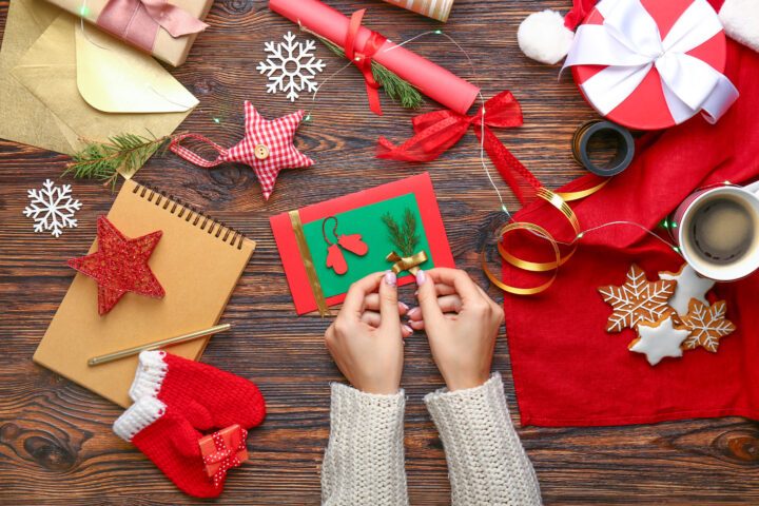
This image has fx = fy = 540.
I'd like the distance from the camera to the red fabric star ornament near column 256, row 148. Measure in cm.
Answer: Looking through the camera, the red fabric star ornament near column 256, row 148 is about 54.7 cm away.
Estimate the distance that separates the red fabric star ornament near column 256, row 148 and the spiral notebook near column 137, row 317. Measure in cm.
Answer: distance from the red fabric star ornament near column 256, row 148 to the spiral notebook near column 137, row 317 is roughly 21.9 cm
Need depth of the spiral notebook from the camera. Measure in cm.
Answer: The depth of the spiral notebook is 57.2 cm.
